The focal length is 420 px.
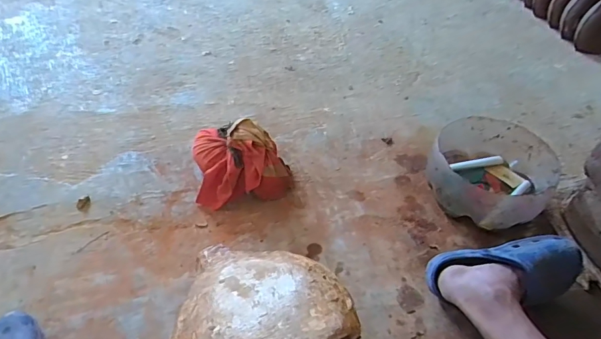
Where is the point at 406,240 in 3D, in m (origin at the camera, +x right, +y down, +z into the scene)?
(0.206, 0.138, 0.822)

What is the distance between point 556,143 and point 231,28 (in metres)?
1.02

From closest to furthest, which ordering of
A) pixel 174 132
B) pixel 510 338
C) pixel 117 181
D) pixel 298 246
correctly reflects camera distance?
pixel 510 338
pixel 298 246
pixel 117 181
pixel 174 132

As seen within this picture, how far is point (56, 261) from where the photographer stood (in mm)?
766

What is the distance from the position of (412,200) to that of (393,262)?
166 mm

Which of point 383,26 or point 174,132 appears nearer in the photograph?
point 174,132

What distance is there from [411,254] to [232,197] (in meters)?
0.37

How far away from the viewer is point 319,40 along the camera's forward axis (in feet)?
4.49

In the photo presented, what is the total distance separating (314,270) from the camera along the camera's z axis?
0.65 metres

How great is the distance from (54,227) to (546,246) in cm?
89.5

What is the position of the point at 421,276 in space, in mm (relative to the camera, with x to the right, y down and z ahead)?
(216, 192, 753)

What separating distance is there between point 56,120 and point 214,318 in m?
0.72

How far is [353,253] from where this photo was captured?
79.9 cm

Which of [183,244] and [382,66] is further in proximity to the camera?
[382,66]

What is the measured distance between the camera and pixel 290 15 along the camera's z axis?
1485 millimetres

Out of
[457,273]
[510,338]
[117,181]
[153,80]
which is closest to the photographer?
[510,338]

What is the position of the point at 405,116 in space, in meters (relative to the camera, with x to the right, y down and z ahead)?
(0.274, -0.138, 1.097)

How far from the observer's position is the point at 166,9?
1458 millimetres

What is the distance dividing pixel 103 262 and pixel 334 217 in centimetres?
44.4

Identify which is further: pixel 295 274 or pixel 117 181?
pixel 117 181

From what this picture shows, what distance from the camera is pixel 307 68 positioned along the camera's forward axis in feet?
4.10

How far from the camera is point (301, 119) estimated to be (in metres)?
1.08

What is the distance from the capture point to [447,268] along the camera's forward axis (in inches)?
27.93
